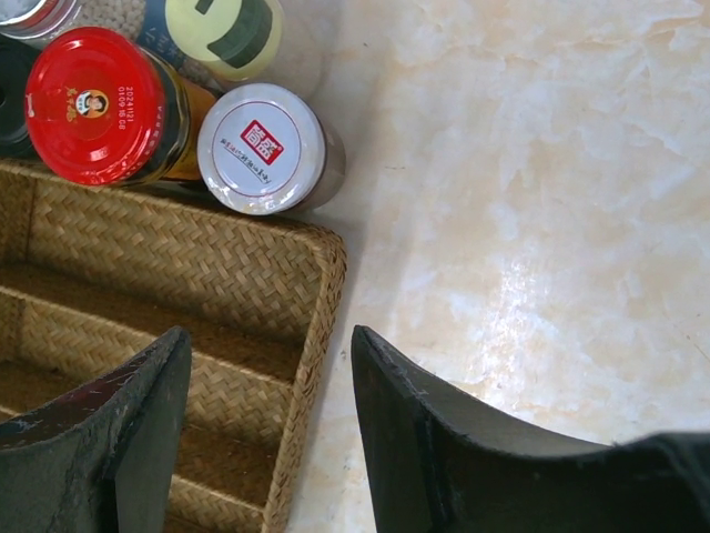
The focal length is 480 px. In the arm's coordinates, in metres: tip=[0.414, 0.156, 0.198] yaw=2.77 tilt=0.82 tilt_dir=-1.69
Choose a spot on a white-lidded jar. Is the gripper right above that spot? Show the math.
White-lidded jar: pixel (271, 152)
Spot straight below the gripper: (331, 289)
Offset right in the image ≈ -0.023 m
Offset up in the image ≈ 0.069 m
Image right, in the arm's axes = (cos(yaw), sin(yaw)) = (cos(2.77), sin(2.77)) = (-0.932, 0.363)
Image up, in the arm's axes = (-sin(yaw), cos(yaw)) = (-0.363, -0.932)
Move = offset right × image right + offset up × image up = -0.023 × (-0.932, 0.363) + 0.069 × (-0.363, -0.932) = (-0.004, -0.073) m
New position = tip + move = (0.414, 0.156) + (-0.004, -0.073) = (0.410, 0.083) m
Distance to move = √((-0.004)² + (-0.073)²) = 0.073 m
Lined up (within 0.02 m)? 0.073 ≥ 0.02, so no
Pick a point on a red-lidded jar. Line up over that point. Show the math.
Red-lidded jar: pixel (114, 111)
Spot straight below the gripper: (331, 289)
Offset right in the image ≈ -0.079 m
Offset up in the image ≈ 0.082 m
Image right, in the arm's axes = (cos(yaw), sin(yaw)) = (cos(2.77), sin(2.77)) = (-0.932, 0.363)
Image up, in the arm's axes = (-sin(yaw), cos(yaw)) = (-0.363, -0.932)
Move = offset right × image right + offset up × image up = -0.079 × (-0.932, 0.363) + 0.082 × (-0.363, -0.932) = (0.044, -0.105) m
New position = tip + move = (0.414, 0.156) + (0.044, -0.105) = (0.458, 0.051) m
Distance to move = √(0.044² + (-0.105)²) = 0.114 m
Lined up to begin with (within 0.02 m)? 0.114 ≥ 0.02, so no
